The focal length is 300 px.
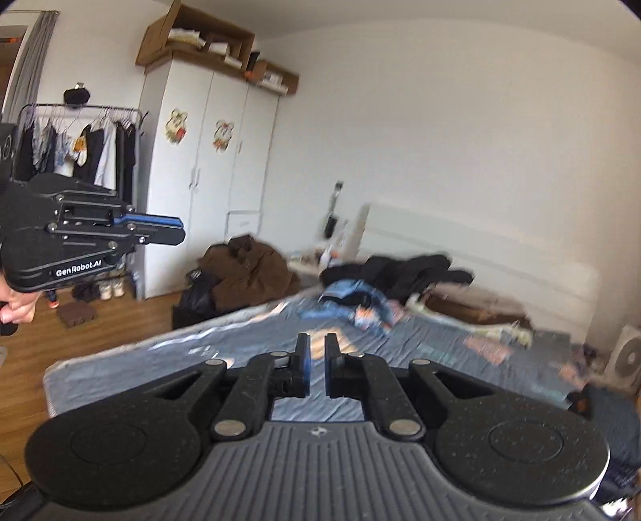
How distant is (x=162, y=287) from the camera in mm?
2180

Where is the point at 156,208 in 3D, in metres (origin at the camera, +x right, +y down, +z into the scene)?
(-1.170, -0.453, 1.929)

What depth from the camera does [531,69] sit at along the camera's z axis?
4.089ft

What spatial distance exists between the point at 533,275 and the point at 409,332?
0.935 meters

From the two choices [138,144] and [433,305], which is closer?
[433,305]

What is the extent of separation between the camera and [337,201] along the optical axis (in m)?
2.316

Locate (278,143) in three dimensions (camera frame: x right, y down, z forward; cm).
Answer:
(-35.7, -117.3, 257.4)

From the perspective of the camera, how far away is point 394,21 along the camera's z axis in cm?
170.8

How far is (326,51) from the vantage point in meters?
2.109

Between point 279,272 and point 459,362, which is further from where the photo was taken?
point 279,272

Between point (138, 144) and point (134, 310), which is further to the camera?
point (134, 310)

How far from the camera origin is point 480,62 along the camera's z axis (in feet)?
4.752

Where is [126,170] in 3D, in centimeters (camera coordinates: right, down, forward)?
(-129.2, -67.9, 164.5)

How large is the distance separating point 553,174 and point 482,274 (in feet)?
2.696

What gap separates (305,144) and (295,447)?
261.3 cm

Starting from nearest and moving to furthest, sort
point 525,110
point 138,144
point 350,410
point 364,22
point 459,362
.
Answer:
point 350,410
point 459,362
point 525,110
point 138,144
point 364,22

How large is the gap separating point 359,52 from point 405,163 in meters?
1.071

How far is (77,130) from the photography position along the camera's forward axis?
1421 millimetres

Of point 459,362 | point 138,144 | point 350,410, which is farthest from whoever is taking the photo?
point 138,144

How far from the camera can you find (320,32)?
2.098 meters

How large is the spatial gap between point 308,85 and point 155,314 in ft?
7.417

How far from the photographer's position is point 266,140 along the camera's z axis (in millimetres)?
2563

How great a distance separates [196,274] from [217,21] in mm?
1906
